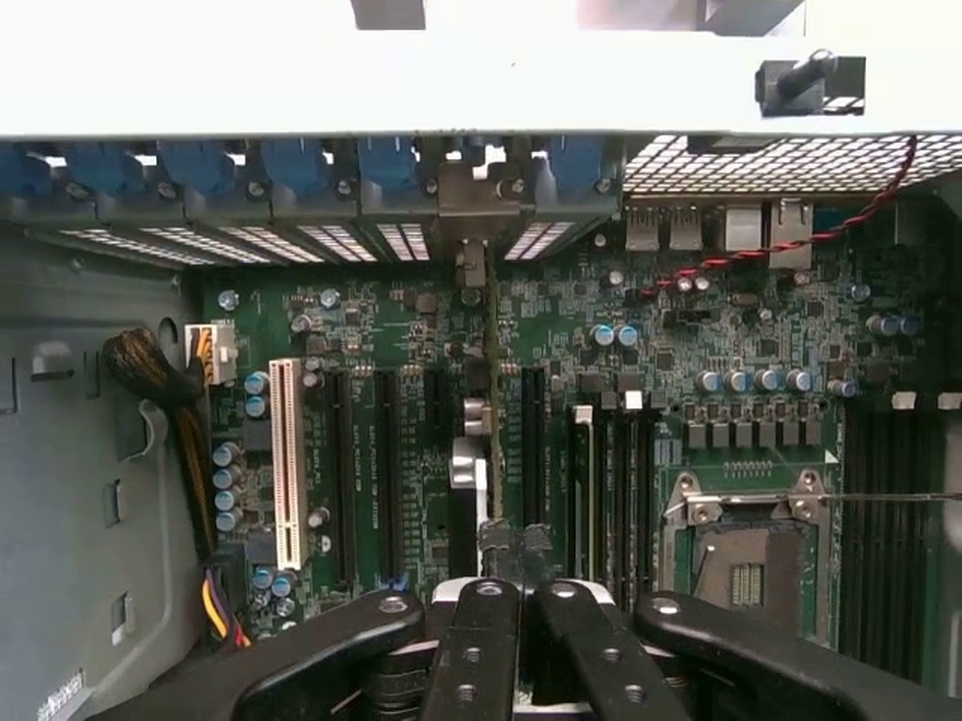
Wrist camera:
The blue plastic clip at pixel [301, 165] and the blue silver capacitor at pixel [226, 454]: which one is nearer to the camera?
blue plastic clip
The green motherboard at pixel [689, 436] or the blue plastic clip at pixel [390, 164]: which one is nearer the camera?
blue plastic clip
